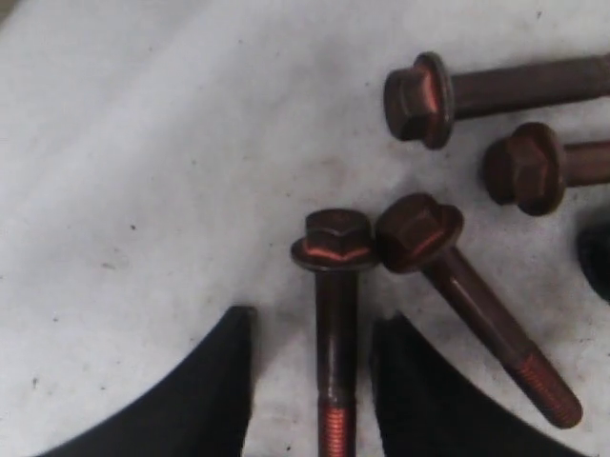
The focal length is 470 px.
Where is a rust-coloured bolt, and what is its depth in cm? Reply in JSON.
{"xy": [424, 99], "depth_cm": 9.2}
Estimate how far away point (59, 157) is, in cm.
10.8
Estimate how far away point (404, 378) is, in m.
0.102
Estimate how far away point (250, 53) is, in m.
0.104
